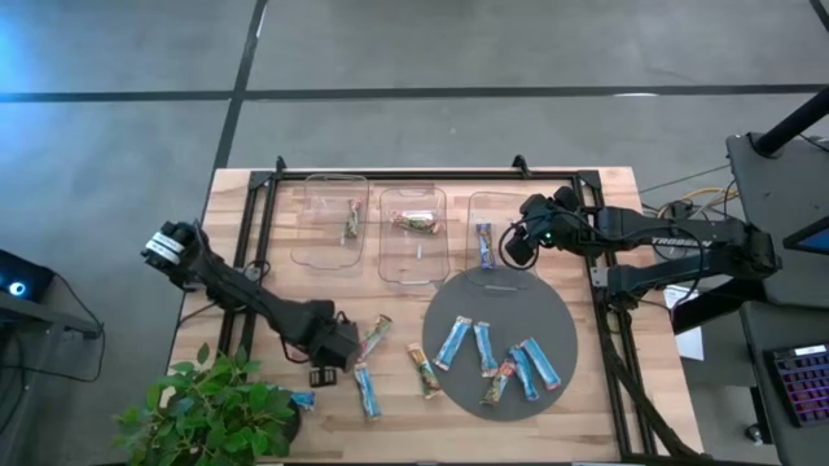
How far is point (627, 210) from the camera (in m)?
0.708
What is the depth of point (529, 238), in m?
0.861
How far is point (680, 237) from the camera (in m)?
0.676
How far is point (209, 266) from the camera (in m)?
0.654
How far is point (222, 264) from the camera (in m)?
0.667
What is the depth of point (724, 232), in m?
0.666
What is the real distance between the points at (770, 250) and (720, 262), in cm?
7.2
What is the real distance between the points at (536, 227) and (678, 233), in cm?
22.5
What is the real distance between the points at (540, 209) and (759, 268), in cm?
36.0
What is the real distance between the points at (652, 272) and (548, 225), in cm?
31.1
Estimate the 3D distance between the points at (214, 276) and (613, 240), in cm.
65.8
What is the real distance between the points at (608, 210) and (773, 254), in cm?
28.0
